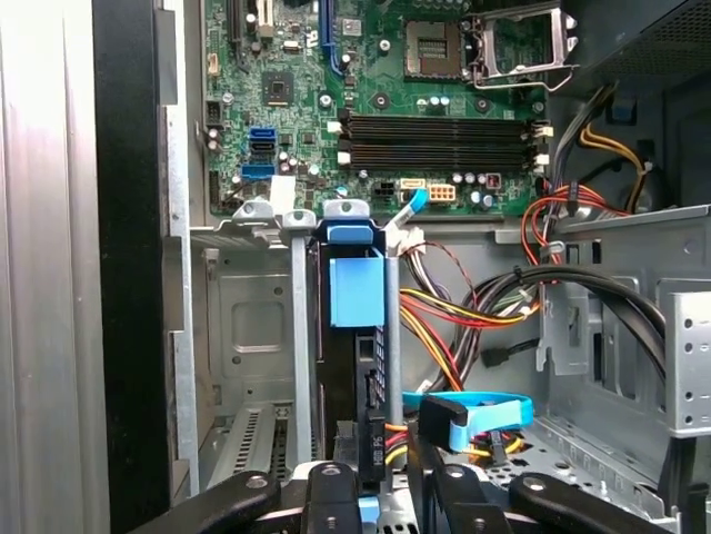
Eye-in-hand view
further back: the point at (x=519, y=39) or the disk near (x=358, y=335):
the point at (x=519, y=39)
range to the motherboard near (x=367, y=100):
306 mm
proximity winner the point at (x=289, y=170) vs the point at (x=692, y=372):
the point at (x=692, y=372)
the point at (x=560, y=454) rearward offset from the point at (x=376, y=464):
89 mm
